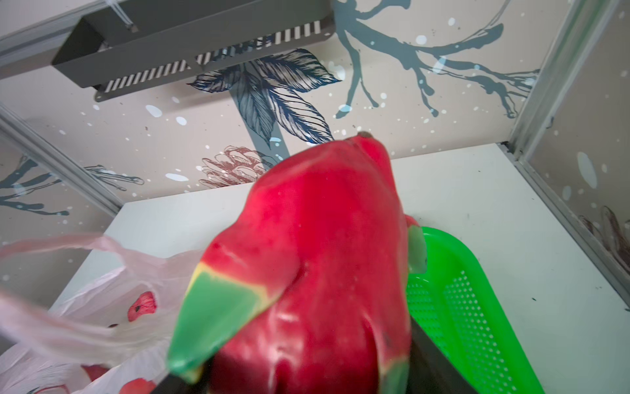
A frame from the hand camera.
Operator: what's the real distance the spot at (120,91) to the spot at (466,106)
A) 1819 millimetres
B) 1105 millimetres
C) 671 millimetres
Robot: C
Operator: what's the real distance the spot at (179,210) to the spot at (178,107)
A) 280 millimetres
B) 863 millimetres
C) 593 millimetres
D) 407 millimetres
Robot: A
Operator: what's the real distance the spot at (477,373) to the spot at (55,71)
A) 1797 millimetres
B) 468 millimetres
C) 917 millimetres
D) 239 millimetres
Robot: C
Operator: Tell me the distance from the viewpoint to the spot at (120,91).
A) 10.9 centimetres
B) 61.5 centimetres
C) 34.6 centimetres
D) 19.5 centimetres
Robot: C
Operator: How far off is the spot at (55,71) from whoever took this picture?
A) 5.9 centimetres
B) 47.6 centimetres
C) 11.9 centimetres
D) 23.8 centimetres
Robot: B
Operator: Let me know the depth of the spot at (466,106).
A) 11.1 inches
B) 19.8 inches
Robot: B
